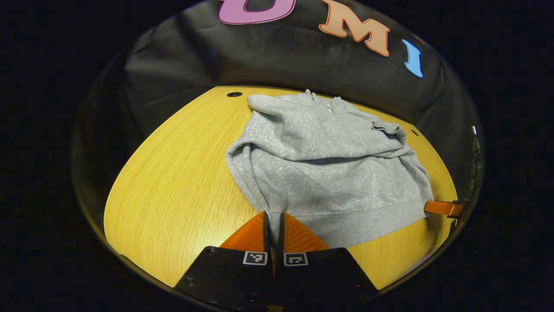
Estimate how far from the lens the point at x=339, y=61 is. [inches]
13.4 in
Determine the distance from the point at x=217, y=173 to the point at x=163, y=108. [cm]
55.9 cm
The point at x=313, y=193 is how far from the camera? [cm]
16.1 cm
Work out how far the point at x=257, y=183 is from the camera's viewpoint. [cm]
16.9 cm
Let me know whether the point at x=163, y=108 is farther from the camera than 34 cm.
yes
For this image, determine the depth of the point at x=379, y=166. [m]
0.202 m
